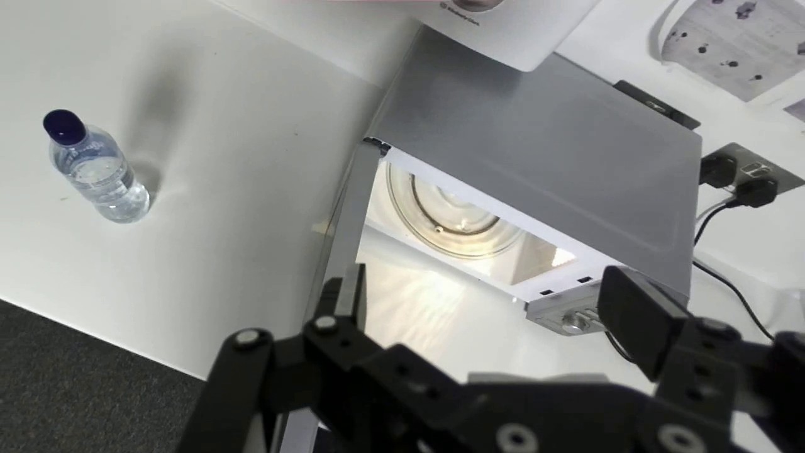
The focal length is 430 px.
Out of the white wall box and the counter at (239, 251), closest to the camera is the white wall box.
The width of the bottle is 2.6 in.
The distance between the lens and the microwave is 21.4 in.
